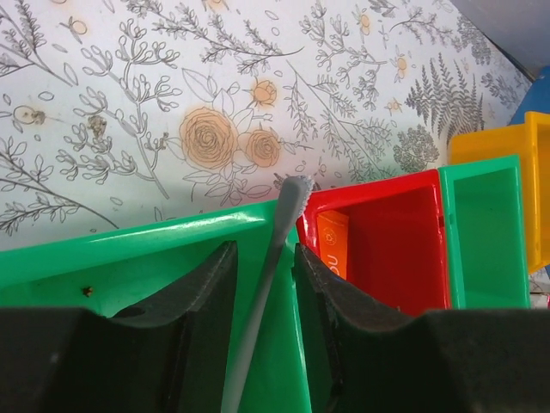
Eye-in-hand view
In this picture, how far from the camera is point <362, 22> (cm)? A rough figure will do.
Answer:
29 cm
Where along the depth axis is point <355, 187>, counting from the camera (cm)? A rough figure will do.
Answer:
17 cm
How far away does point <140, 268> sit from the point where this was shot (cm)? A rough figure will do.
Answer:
19 cm
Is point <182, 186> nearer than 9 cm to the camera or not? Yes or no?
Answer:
no
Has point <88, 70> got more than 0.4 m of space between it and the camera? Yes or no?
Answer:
no
